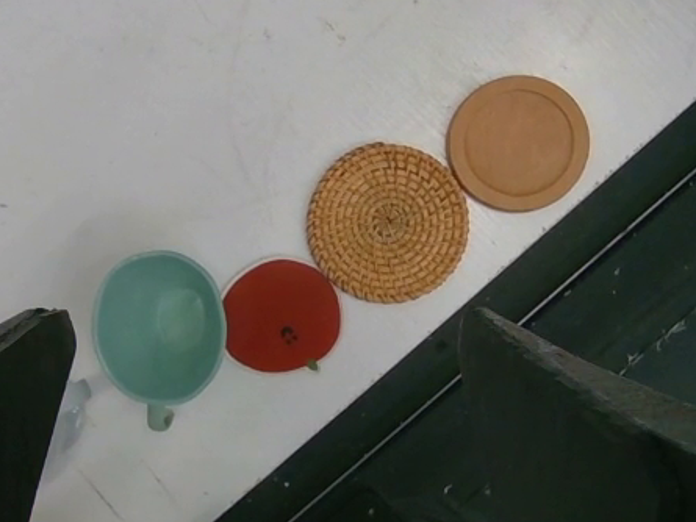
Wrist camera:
[request] Tell me which way, left or right, the TCP should go for the red coaster seen at (283,307).
[reply] right
[request] In the left-right direction, how far is the tan coaster seen at (388,218) from the fingers in millimeters? No need to be exact.
[reply] right: 82mm
[request] Compute the distance between the fingertips and the mint green cup. In millimeters, please. No need to be exact.
[reply] 339mm
[request] how far in front of the tool tip is the red coaster seen at (283,307), along the approach
In millimeters, please. No need to be exact.
[reply] 185mm
[request] From the fingertips, how far forward (along the gripper axis) is the tan coaster seen at (388,218) in millimeters? No need to be exact.
[reply] 225mm
